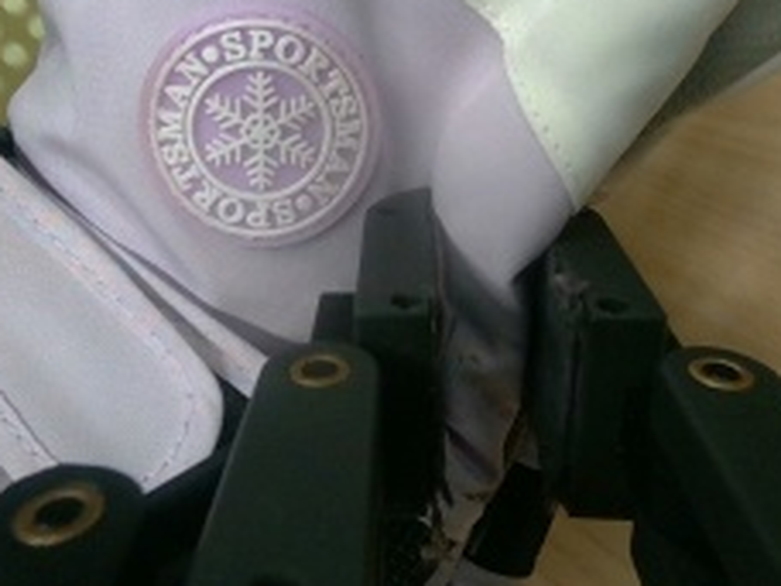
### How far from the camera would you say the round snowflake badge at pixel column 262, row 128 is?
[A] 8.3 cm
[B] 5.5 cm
[A]

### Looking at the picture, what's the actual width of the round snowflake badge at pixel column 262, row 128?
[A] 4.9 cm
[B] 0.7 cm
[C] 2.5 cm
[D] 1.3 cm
[C]

